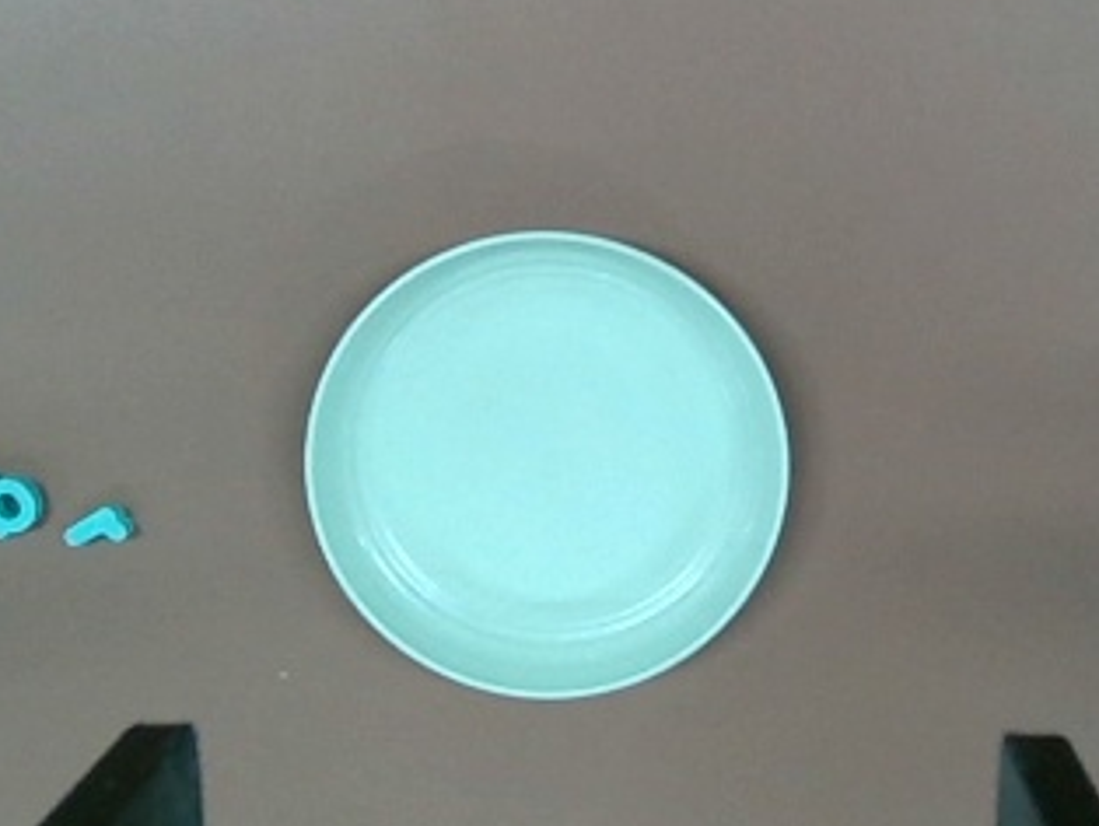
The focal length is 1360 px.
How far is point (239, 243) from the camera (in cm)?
56.6
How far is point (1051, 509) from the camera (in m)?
0.583
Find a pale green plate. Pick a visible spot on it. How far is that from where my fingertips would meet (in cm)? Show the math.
Where the fingertips would meet: pixel (612, 764), depth ≈ 16.4 cm
Pale green plate: pixel (547, 425), depth ≈ 57.2 cm
Ahead = object depth - fingertip depth = 57.2 - 16.4 = 40.8 cm
Right of the fingertips ≈ -5.4 cm
Down from the fingertips ≈ 0.5 cm
Distance = √(ahead² + right² + down²) = √(40.8² + (-5.4)² + 0.5²) = 41.2 cm
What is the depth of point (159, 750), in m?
0.142
